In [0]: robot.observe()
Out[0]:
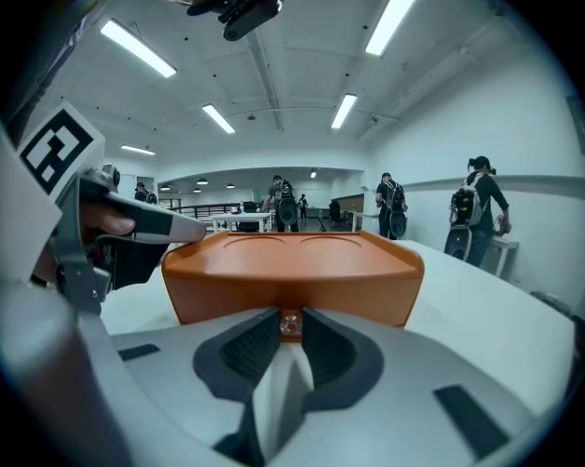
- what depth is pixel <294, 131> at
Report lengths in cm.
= 380
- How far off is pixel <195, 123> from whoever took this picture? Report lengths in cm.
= 298
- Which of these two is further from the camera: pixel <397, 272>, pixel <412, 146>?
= pixel <412, 146>
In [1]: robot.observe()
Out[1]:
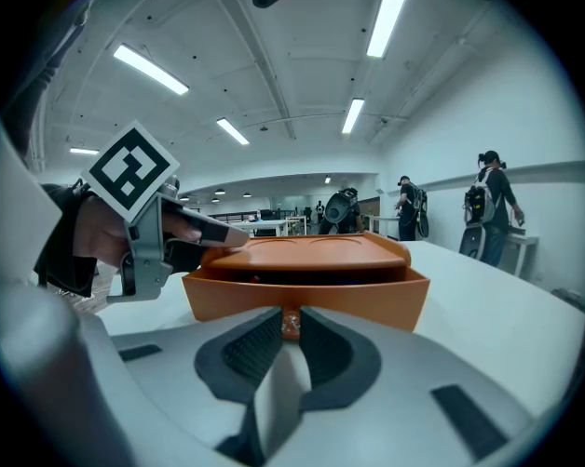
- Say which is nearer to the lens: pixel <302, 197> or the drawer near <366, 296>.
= drawer near <366, 296>
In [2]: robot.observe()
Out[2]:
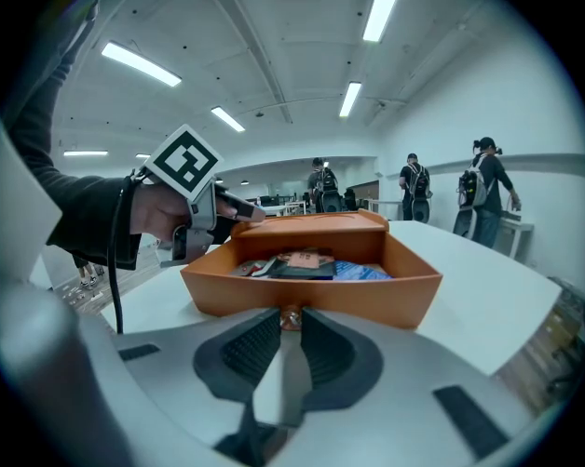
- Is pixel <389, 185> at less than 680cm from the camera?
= yes
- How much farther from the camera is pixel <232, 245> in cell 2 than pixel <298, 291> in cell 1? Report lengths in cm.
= 10
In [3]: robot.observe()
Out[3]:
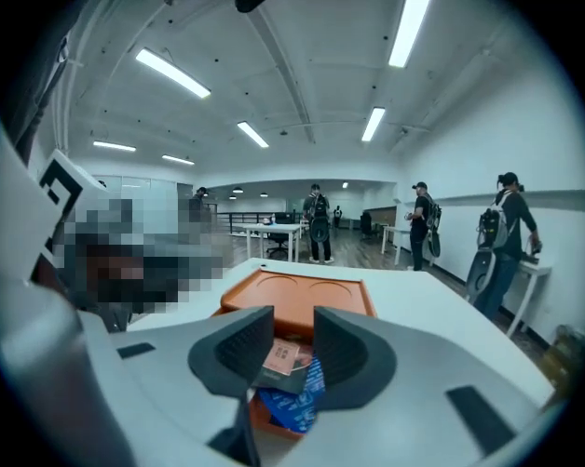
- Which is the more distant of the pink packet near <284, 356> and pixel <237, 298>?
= pixel <237, 298>
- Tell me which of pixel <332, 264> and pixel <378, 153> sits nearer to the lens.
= pixel <332, 264>
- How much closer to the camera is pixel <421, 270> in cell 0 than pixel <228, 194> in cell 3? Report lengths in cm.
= 571
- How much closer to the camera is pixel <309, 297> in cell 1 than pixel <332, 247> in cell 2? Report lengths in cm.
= 10
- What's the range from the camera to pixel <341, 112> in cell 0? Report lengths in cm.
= 217
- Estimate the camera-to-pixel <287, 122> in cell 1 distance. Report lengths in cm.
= 311
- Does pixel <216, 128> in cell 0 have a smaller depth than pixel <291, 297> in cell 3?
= no
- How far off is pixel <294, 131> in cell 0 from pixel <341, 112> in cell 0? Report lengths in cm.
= 202
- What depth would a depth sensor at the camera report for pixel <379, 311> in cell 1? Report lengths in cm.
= 10
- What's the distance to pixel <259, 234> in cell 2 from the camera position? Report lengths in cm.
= 21
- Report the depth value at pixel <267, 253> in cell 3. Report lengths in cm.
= 310
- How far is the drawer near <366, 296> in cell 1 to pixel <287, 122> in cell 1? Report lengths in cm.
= 422
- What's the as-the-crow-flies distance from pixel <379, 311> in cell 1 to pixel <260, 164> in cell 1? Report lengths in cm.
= 498
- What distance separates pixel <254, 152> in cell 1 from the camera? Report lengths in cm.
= 426
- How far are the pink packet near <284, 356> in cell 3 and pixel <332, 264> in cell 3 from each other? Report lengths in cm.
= 262
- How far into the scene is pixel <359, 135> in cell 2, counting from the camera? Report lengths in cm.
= 355
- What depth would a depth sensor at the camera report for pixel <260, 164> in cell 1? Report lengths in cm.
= 435
